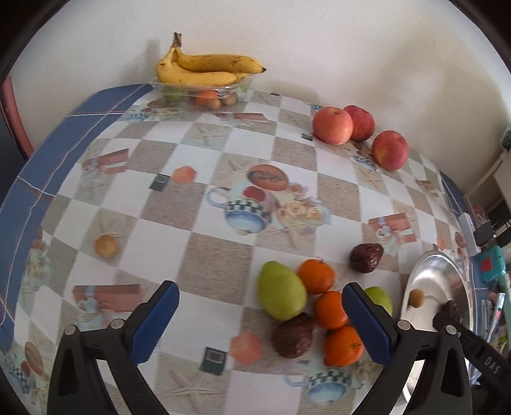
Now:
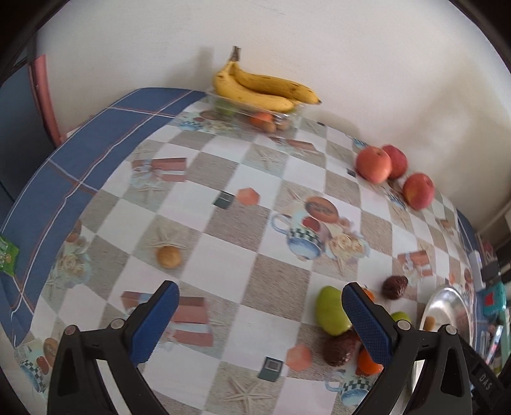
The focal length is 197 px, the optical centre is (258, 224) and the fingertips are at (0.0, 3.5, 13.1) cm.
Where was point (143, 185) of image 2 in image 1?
[90, 182]
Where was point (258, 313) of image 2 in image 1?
[193, 298]
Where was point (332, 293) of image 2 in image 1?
[276, 269]
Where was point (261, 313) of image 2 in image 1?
[196, 297]
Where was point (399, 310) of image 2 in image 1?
[376, 285]
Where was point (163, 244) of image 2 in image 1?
[102, 235]
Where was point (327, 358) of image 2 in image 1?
[279, 348]
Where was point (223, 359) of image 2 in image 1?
[161, 349]
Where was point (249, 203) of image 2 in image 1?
[185, 181]
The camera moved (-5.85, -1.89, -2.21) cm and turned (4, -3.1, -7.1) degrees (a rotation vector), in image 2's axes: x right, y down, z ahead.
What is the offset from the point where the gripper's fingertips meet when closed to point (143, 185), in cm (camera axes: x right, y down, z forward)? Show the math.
Match in image 1: (90, 182)
Lens distortion: too large to triangulate
Estimated depth ≈ 23.6 cm
Right of the camera ≈ -16.1 cm
Down from the camera ≈ -5.4 cm
Offset = (right, down, depth) - fingertips = (-16.1, -5.4, 23.6) - (0.0, 3.5, 13.1) = (-16.1, -8.9, 10.5) cm
If I closed now, would that point be between the fingertips? no
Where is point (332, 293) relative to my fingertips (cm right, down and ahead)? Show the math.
Match in image 1: (276, 269)
Lens distortion: too large to triangulate
Estimated depth ≈ 18.0 cm
Right of the camera ≈ 7.5 cm
Down from the camera ≈ 6.9 cm
Offset = (right, down, depth) - fingertips = (7.5, 6.9, 18.0) - (0.0, 3.5, 13.1) = (7.5, 3.4, 4.9) cm
If I closed now, would that point be between the fingertips? no
